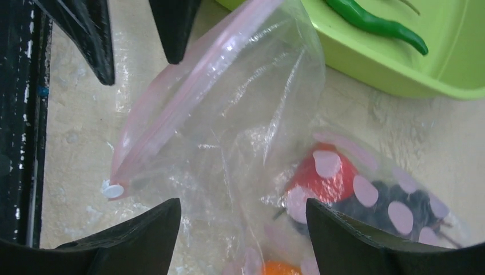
How far apart sideways are the gripper tips and the pepper at (381,27), and in what direction, in inches? Answer in JSON. Use signs: + is right. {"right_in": 6}
How far does the TCP still need to travel forward to reach the level of the bag at (223,130), in inches? Answer in JSON. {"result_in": 5}
Is the bag at (223,130) on the gripper's right or left side? Answer in JSON. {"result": "left"}
How far forward along the approach axis does the pepper at (381,27) sit relative to the gripper's fingertips, in inches? Answer in JSON. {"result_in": 9}
